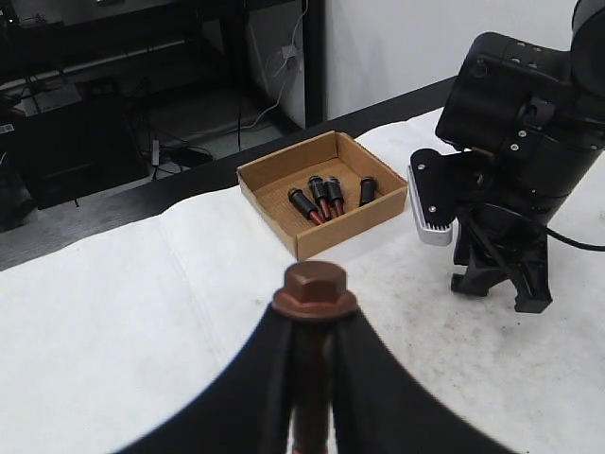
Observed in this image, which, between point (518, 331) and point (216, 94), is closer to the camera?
point (518, 331)

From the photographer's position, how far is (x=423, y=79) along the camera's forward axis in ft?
3.96

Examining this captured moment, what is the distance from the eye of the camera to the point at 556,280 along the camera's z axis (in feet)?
1.58

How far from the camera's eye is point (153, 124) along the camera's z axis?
215.4cm

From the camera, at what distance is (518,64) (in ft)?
1.02

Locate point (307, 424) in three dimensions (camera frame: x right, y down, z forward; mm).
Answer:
(1, 50, 109)

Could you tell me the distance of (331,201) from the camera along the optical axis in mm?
574

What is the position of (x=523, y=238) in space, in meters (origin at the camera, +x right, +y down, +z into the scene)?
(0.175, 0.025, 0.374)

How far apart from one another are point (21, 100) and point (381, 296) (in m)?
1.65

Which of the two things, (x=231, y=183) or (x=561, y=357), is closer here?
(x=561, y=357)

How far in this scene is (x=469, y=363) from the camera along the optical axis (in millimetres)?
416

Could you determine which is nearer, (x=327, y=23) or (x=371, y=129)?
(x=371, y=129)

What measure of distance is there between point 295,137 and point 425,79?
63.0 centimetres

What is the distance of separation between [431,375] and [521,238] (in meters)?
0.14

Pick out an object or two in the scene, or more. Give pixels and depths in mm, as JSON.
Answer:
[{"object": "upright bolt", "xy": [314, 287], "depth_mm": 104}]

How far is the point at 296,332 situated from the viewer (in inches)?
4.05

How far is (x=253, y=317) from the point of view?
463mm

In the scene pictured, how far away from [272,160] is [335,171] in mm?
89
